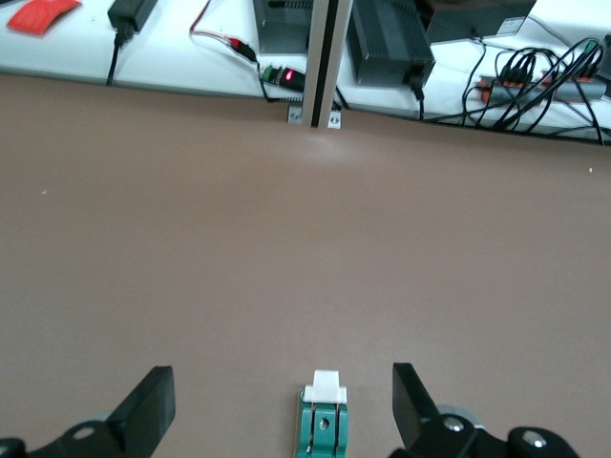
<question>what is distance of the spot at (x=529, y=253) to the camera
Measure in cm. Just the number.</question>
<answer>47.8</answer>
<question>what is distance of the spot at (x=264, y=213) to the camera
Measure in cm. Just the number.</question>
<answer>46.4</answer>
<question>what is distance of the spot at (x=27, y=358) to the camera
Measure in cm. Just the number.</question>
<answer>35.9</answer>
<question>what is distance of the spot at (x=298, y=222) to the camera
Measure in cm. Just the number.</question>
<answer>46.3</answer>
<question>what is distance of the spot at (x=354, y=303) to the camera
Measure in cm. Just the number.</question>
<answer>42.1</answer>
<question>what is distance of the spot at (x=276, y=410) to the camera
Measure in cm. Just the number.</question>
<answer>36.0</answer>
